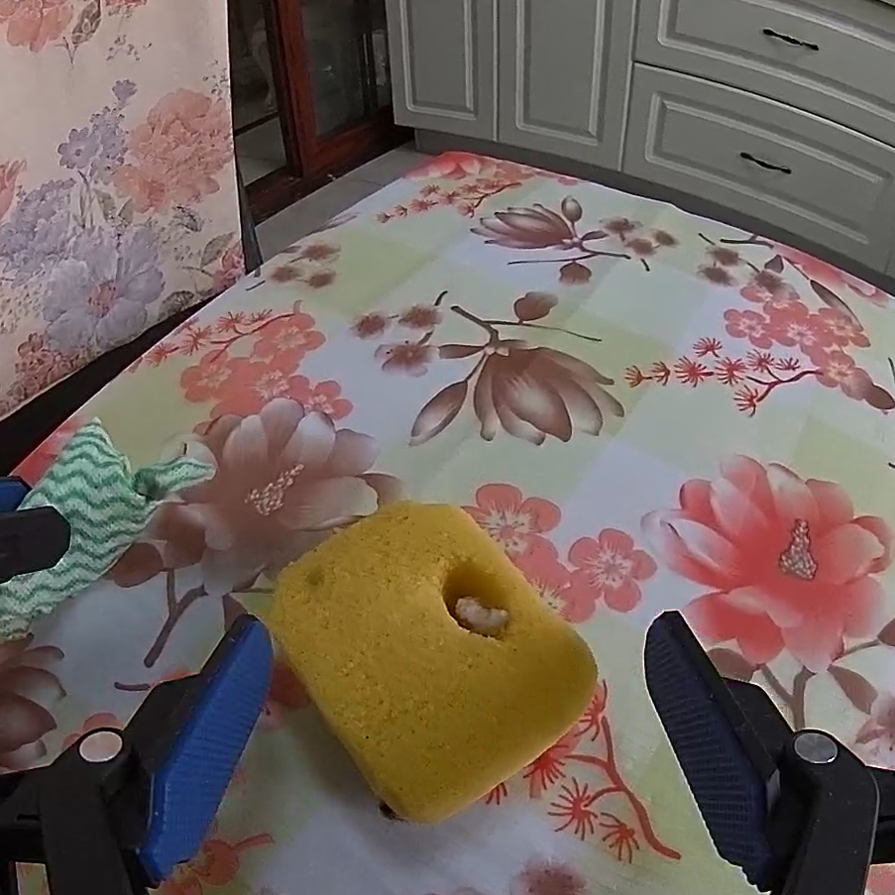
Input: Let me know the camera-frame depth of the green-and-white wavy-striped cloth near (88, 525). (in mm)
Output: The green-and-white wavy-striped cloth near (88, 525) has a depth from the camera of 155 millimeters.
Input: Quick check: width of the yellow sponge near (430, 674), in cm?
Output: The span of the yellow sponge near (430, 674) from edge to edge is 5.2 centimeters.
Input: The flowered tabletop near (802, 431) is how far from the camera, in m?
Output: From where the picture was taken, the flowered tabletop near (802, 431) is about 0.194 meters away.
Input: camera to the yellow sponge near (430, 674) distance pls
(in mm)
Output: Along the camera's viewing axis, the yellow sponge near (430, 674) is 117 millimeters out.
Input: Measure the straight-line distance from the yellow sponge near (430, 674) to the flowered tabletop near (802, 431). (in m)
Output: As the crow flies, the yellow sponge near (430, 674) to the flowered tabletop near (802, 431) is 0.160 meters.
